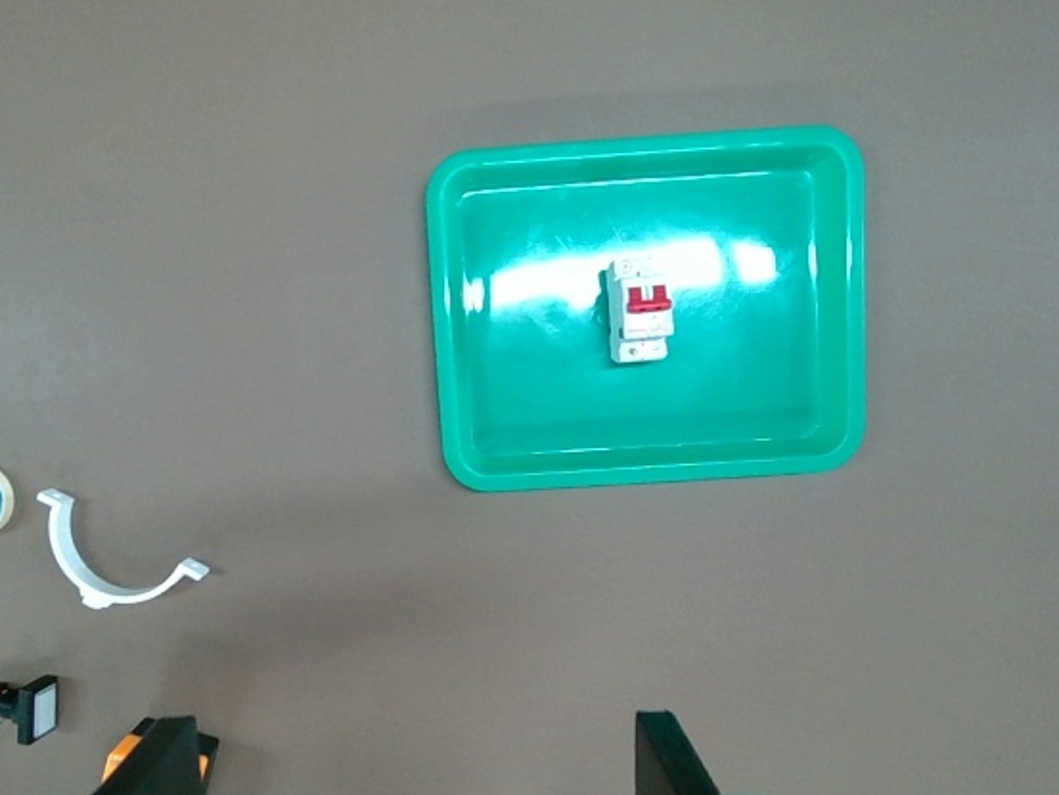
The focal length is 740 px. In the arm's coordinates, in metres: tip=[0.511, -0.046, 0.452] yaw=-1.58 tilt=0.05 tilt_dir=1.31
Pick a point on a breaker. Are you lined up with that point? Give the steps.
Breaker: at (638, 313)
Spot straight below the gripper: (473, 475)
Gap right in the picture ≈ 0.122 m
Gap up in the picture ≈ 0.123 m
Picture right, in the arm's axes = (cos(yaw), sin(yaw)) = (cos(-1.58), sin(-1.58)) = (-0.009, -1.000)
Picture up, in the arm's axes = (-sin(yaw), cos(yaw)) = (1.000, -0.009)
Move = gap right · picture right + gap up · picture up = 0.122 · (-0.009, -1.000) + 0.123 · (1.000, -0.009) = (0.122, -0.123) m
Goal = tip + move = (0.511, -0.046) + (0.122, -0.123) = (0.633, -0.169) m
Distance to move = √(0.122² + (-0.123)²) = 0.173 m
Lined up (within 0.02 m)? 0.173 ≥ 0.02, so no
